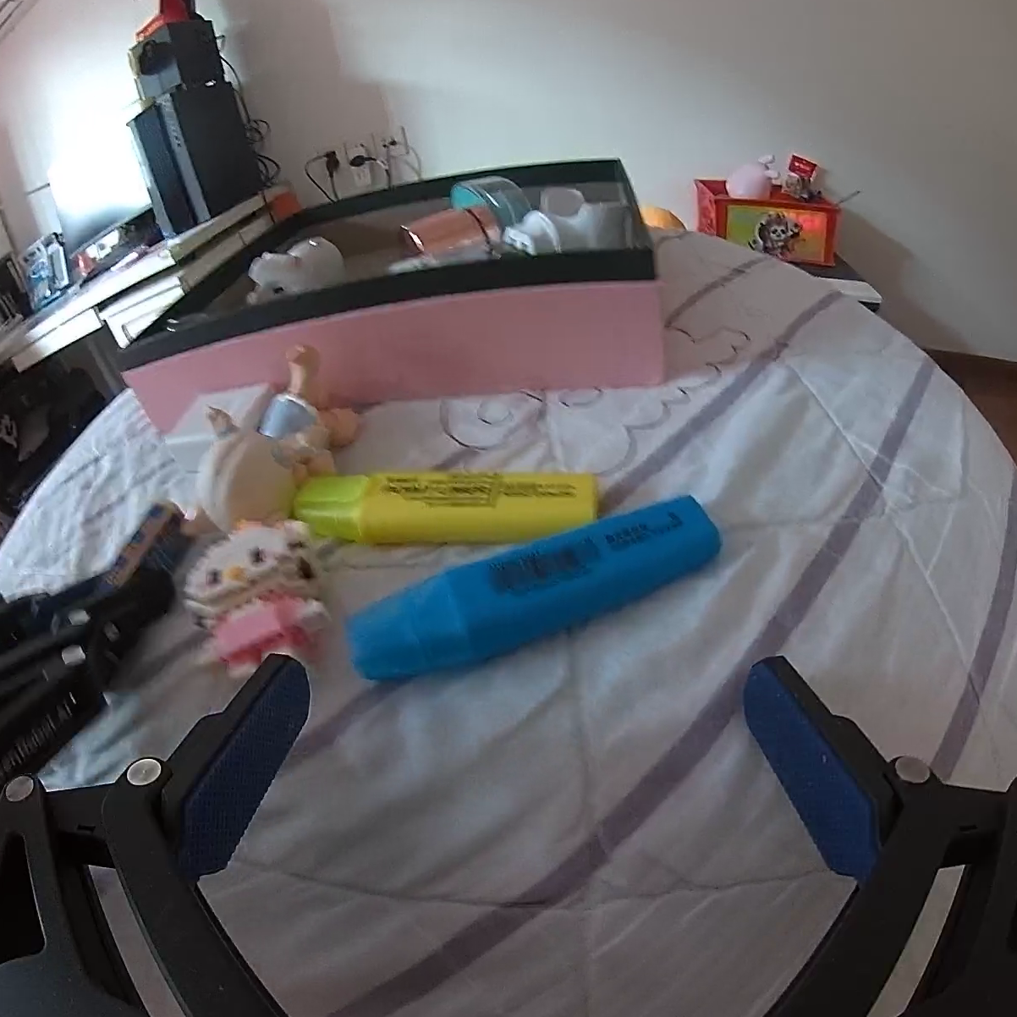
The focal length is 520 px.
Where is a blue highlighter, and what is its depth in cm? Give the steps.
Location: (469, 615)
Edge pixels: (517, 548), (550, 633)
Span in the image = sqrt((550 - 517)^2 + (633 - 548)^2) = 91 px
Actual span: about 2.4 cm
Distance = focal length * actual span / span in the image = 520 * 2.4 / 91 = 13.7 cm
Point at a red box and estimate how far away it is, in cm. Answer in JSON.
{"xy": [732, 218], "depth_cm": 98.3}
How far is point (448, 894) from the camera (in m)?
0.090
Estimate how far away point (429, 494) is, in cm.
16.2
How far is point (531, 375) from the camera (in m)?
0.210
